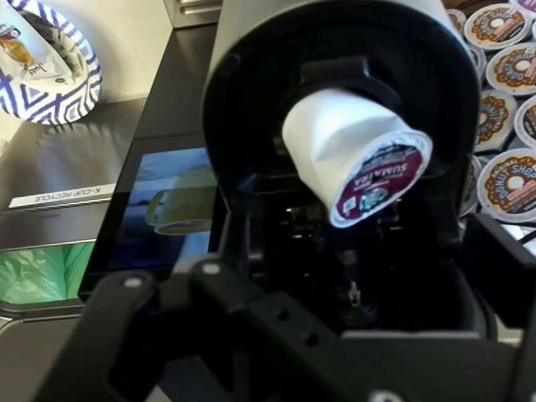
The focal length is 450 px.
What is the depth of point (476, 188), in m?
0.32
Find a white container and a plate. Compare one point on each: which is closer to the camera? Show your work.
White container: pixel (359, 154), depth ≈ 16.1 cm
Plate: pixel (45, 106), depth ≈ 53.3 cm
Comparison: 16.1 < 53.3
Answer: white container
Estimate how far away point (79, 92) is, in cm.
52.3
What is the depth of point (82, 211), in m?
0.42
